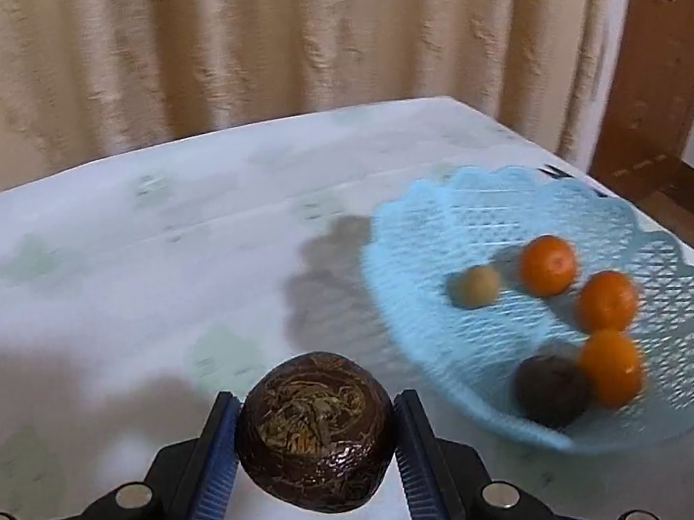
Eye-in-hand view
Where is the oranges vertically in the frame compared to the dark wrinkled fruit at (x=316, y=444), up or down?
Up

Is the dark wrinkled fruit at (x=316, y=444) thinner than 7 cm in width?
Yes

To drag one of the oranges across to the blue basket at (x=680, y=391), does it go up or down in the image?
Down

For the oranges to end up at the dark wrinkled fruit at (x=316, y=444), does it shift right or left?
Left

So in this shot, is the blue basket at (x=680, y=391) right or left of the dark wrinkled fruit at (x=316, y=444)?
Right

